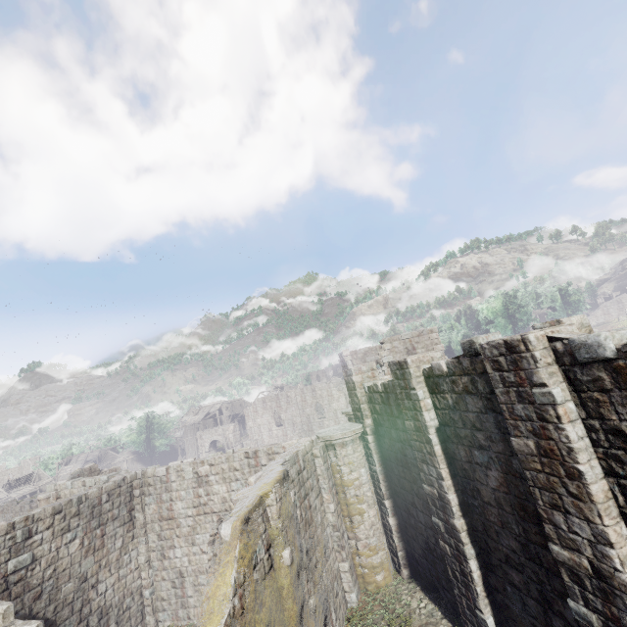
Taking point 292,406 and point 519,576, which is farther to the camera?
point 292,406

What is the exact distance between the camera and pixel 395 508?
43.6 ft

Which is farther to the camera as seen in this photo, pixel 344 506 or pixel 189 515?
pixel 189 515

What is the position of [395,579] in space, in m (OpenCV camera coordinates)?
(3.36, 10.93, 12.88)

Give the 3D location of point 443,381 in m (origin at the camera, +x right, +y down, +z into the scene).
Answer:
(3.74, 1.96, 9.02)

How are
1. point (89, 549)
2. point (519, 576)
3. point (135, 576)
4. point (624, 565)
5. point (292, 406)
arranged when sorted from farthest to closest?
point (292, 406) → point (135, 576) → point (89, 549) → point (519, 576) → point (624, 565)

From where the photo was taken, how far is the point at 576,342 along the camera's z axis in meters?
5.46

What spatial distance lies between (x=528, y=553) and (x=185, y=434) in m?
74.0

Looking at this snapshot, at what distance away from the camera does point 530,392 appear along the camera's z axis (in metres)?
6.05

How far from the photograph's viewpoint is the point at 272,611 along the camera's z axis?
7.50 m

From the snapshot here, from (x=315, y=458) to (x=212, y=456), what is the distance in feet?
18.6

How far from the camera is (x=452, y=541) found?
9180mm

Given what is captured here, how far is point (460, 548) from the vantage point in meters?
8.84

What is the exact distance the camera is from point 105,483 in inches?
583

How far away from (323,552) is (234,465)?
17.4 feet

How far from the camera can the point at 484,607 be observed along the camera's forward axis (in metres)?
8.37

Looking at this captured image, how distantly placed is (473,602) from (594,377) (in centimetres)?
770

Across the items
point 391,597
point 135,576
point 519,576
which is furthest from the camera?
point 135,576

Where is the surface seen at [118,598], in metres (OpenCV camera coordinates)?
(-8.45, 12.30, 13.55)

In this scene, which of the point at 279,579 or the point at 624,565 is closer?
the point at 624,565

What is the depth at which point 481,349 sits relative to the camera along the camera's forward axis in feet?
23.0

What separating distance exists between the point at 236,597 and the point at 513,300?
5904 cm

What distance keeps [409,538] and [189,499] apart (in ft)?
32.8
